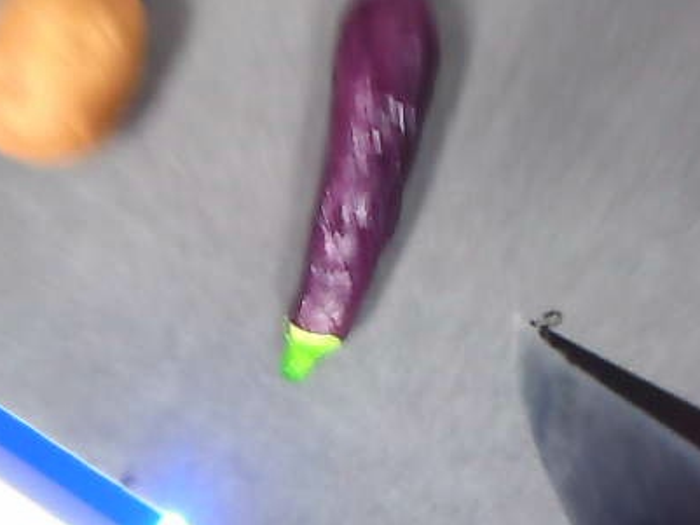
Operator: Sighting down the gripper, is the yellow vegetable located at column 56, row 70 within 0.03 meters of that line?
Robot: no
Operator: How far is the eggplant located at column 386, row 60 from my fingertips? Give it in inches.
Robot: 7.3 inches
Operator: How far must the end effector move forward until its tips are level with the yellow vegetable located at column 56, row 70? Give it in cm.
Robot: 18.6 centimeters
